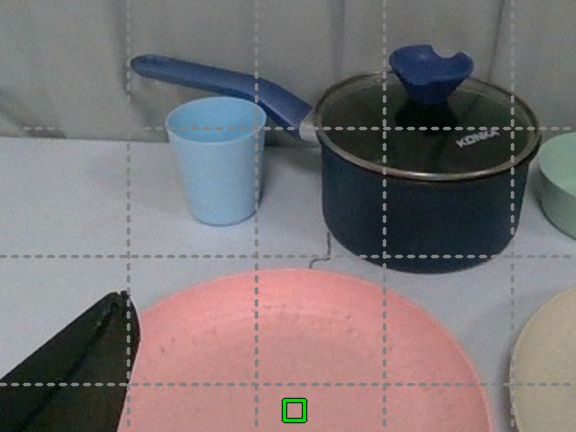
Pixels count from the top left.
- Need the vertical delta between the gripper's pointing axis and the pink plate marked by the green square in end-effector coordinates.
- 10.1 inches down
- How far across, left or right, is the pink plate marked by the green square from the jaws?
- 1.3 inches to the left
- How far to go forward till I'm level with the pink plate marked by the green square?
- 7.5 inches
